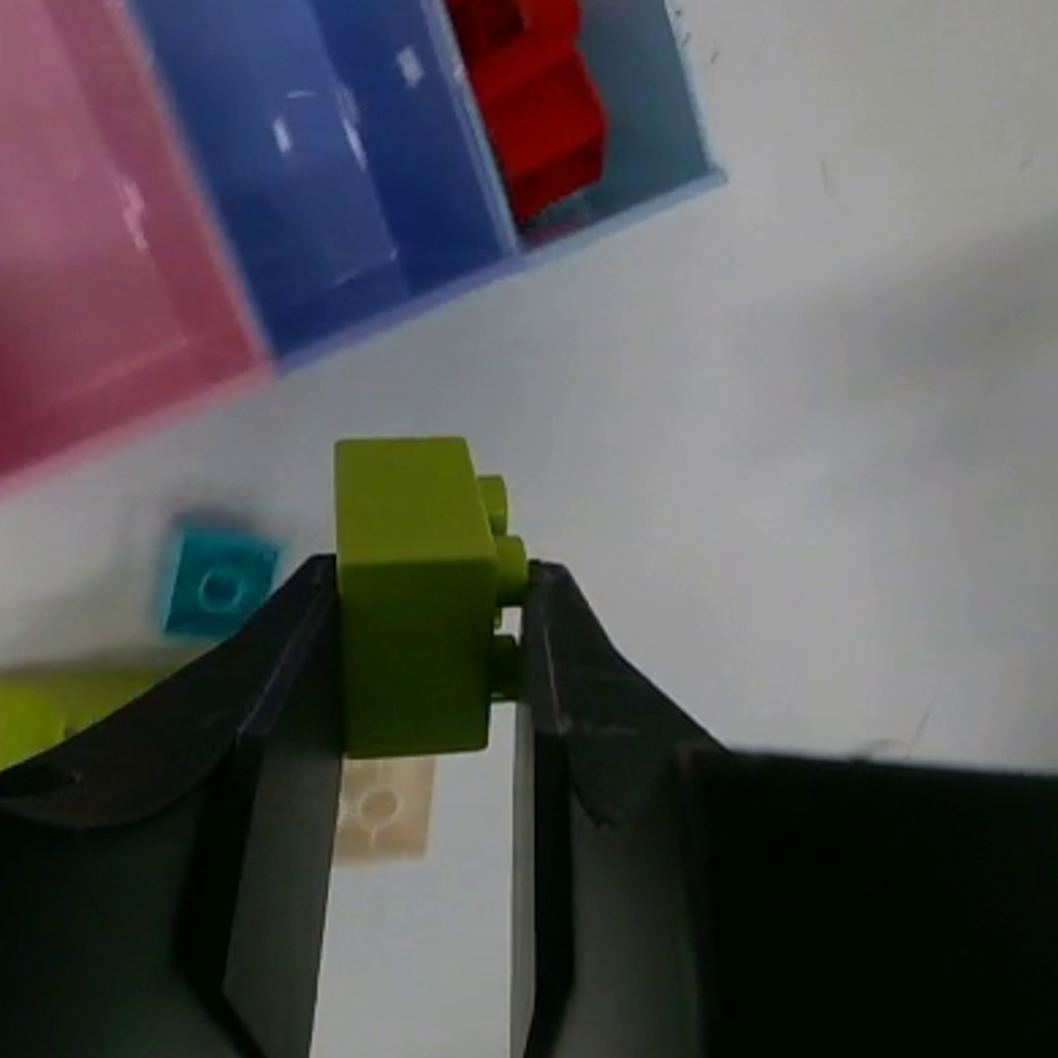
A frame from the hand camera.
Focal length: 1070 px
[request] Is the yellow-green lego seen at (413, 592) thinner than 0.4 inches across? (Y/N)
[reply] N.
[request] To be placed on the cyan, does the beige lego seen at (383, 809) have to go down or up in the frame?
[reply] Up.
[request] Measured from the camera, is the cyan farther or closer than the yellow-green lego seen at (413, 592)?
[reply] Farther.
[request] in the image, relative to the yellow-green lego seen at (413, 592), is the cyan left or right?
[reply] Left.
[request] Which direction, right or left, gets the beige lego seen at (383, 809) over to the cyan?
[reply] Left.
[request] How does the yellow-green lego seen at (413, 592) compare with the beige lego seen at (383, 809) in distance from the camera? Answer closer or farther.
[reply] Closer.
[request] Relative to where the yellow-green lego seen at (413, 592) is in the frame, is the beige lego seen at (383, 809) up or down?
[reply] Down.
